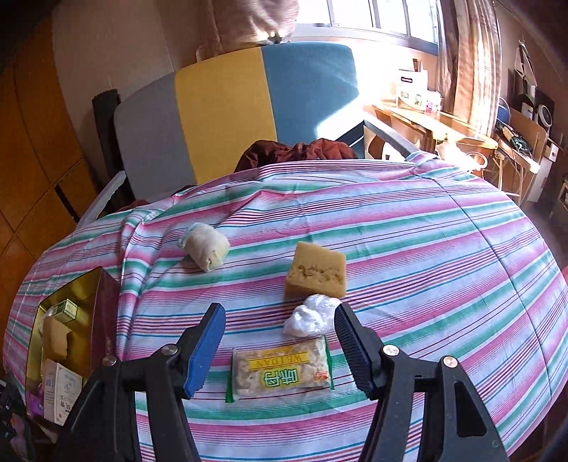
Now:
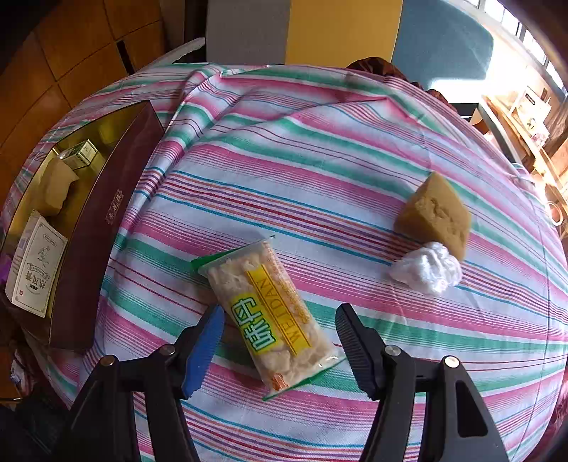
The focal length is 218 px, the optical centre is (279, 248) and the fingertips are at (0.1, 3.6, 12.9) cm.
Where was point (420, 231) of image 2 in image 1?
[301, 292]
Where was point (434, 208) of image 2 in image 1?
[303, 272]
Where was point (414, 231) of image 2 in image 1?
[297, 294]
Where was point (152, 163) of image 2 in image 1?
[121, 312]
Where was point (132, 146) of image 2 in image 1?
[103, 302]
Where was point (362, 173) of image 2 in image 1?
[253, 270]
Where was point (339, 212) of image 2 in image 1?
[242, 307]
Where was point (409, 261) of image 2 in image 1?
[289, 320]
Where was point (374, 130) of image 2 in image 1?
[257, 227]
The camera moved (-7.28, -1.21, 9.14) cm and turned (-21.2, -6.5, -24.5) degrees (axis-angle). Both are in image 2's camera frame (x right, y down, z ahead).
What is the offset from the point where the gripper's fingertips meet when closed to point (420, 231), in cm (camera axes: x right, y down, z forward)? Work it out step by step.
In image 1: (301, 292)
Lens distortion: too large to triangulate
Depth by eye ~ 15.7 cm
Right of the camera ~ 12.0 cm
Down from the camera ~ -1.4 cm
Offset = (right, down, depth) - fingertips = (12.0, -1.4, 15.7) - (0.1, 3.6, 12.9) = (11.9, -5.0, 2.8) cm
Between the fingers? no
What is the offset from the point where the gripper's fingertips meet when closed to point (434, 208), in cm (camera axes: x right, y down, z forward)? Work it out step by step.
In image 1: (303, 272)
Lens distortion: too large to triangulate
Depth by eye ~ 14.9 cm
Right of the camera ~ 13.2 cm
Down from the camera ~ -3.4 cm
Offset = (right, down, depth) - fingertips = (13.2, -3.4, 14.9) - (0.1, 3.6, 12.9) = (13.1, -7.0, 2.0) cm
Between the fingers? no
